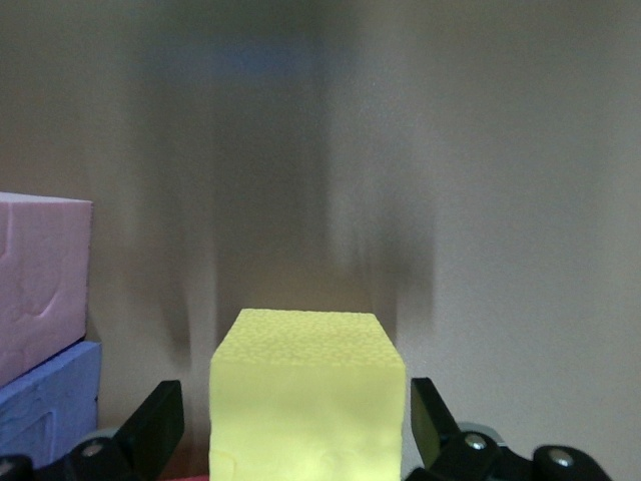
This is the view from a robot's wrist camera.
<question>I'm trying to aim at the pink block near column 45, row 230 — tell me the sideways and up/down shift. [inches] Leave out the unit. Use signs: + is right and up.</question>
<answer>[-3.5, +2.6]</answer>
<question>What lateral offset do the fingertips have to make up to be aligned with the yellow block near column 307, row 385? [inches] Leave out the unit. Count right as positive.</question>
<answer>+0.2</answer>
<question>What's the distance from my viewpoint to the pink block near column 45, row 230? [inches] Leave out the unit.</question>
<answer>5.4</answer>
